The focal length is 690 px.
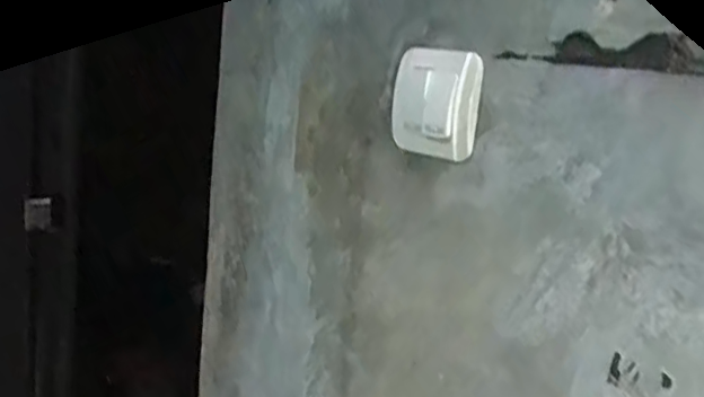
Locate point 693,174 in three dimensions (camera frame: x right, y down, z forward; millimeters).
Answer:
(192, -14, 390)

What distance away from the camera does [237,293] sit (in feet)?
2.60

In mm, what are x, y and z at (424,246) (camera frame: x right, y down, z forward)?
(58, 39, 558)

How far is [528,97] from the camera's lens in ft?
1.56

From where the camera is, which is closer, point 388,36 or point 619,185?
point 619,185

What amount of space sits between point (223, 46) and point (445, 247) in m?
0.45

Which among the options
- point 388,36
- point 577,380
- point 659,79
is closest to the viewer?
point 659,79

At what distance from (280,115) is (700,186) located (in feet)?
1.46

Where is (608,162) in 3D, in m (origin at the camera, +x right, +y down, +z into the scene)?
(0.160, -0.022, 0.432)

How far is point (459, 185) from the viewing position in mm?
522

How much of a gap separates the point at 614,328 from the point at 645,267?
44 millimetres

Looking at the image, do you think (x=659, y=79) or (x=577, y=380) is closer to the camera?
(x=659, y=79)

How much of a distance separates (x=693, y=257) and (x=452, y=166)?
0.610 feet

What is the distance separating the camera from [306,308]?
0.69m

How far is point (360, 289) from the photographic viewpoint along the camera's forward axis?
0.62 m

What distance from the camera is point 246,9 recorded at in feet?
2.54

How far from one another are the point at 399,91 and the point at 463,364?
0.22 metres

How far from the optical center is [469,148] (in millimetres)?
514

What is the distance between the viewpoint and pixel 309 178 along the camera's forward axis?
2.297ft

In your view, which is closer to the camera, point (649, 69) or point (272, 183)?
point (649, 69)

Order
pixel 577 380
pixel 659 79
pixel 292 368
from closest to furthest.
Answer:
1. pixel 659 79
2. pixel 577 380
3. pixel 292 368

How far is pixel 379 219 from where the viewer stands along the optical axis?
0.59 meters

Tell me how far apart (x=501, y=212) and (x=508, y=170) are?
1.19 inches
